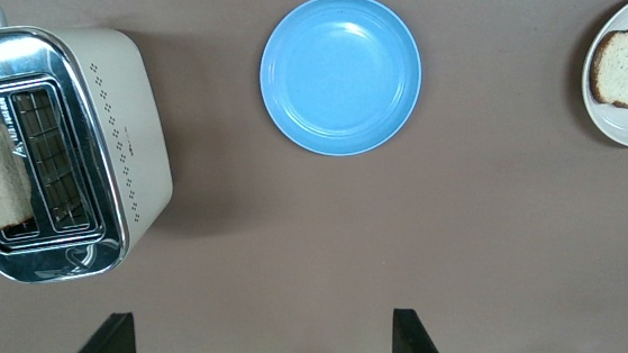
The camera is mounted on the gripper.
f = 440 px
[request] how do i move the hand so it points straight at the blue plate at (342, 60), left/right and up/down
In cm, please. Number only. Positive means right and down.
[reply] +7, -15
[request] how do i move the hand so it points straight at the toaster at (67, 89), left/right and up/down
In cm, please. Number only. Count right and down as positive.
[reply] -19, -10
[request] What's the forward offset of the blue plate at (342, 60) from the fingertips along the tool axis in cm? Number only.
[reply] 39
